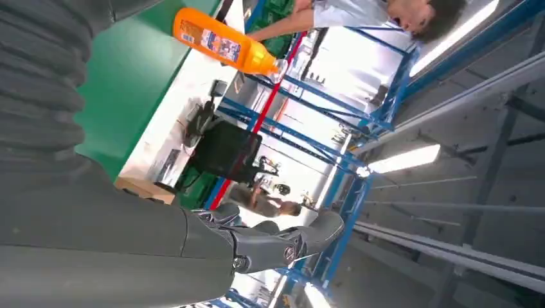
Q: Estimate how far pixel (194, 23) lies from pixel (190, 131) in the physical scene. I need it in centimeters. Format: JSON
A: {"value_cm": 53.0}
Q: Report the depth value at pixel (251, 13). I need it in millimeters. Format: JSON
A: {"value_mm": 2927}
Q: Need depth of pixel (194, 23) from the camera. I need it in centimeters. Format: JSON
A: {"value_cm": 68.0}
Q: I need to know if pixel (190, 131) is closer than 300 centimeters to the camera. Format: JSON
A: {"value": true}
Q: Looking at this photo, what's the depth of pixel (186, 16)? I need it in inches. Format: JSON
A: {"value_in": 26.9}
